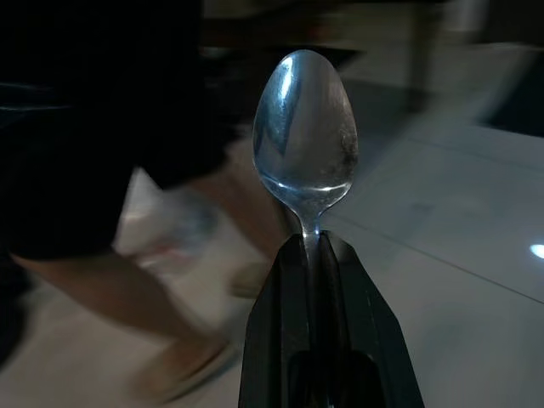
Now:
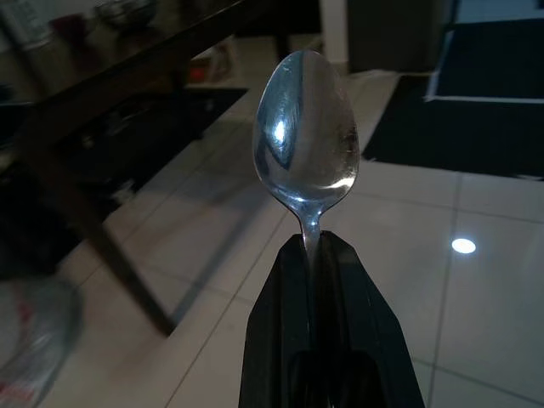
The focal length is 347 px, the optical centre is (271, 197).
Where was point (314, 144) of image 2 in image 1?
moved
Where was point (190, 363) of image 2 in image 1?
hidden
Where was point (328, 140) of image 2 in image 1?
moved
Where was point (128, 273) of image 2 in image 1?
hidden
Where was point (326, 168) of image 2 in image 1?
moved
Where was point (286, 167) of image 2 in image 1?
moved
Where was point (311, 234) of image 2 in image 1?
on the gripper
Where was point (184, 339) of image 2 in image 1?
hidden
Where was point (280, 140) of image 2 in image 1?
moved
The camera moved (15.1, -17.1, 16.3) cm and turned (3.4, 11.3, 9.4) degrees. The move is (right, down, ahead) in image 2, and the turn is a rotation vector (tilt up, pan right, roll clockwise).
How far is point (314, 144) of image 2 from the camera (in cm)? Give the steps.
In image 1: it moved, so can't triangulate
Depth by eye ≈ 11.9 cm
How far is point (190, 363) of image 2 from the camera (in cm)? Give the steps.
In image 1: hidden, so can't triangulate
Depth by eye ≈ 86.7 cm
